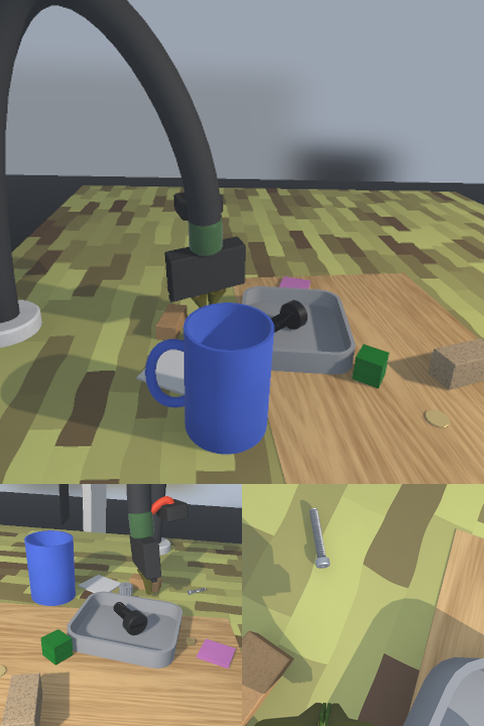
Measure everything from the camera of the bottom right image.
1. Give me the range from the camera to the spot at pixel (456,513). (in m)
About 0.184 m.
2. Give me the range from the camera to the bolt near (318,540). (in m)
About 0.156 m.
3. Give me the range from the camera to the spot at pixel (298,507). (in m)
About 0.166 m.
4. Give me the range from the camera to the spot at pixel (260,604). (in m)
About 0.150 m.
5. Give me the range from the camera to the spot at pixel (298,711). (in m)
About 0.142 m.
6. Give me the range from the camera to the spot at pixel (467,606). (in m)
About 0.170 m.
